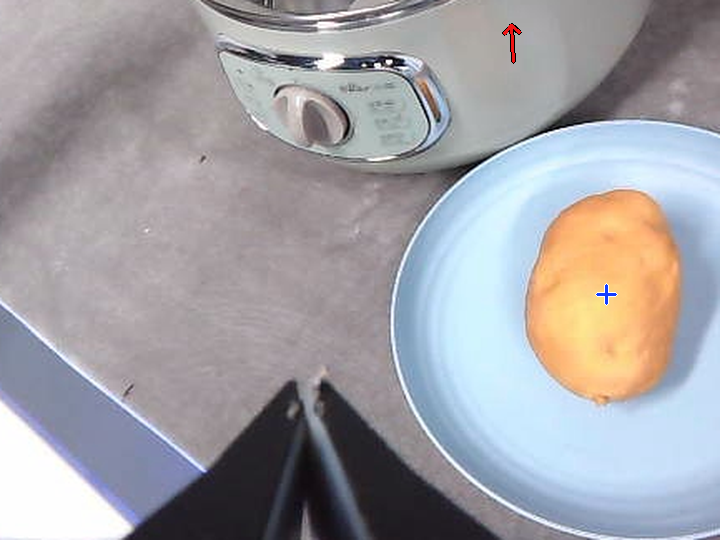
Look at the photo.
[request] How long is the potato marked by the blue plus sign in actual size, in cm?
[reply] 9.2 centimetres.
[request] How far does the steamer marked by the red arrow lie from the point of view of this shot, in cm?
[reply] 32.4 centimetres.
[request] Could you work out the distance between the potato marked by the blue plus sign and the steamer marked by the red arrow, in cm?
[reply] 12.1 centimetres.
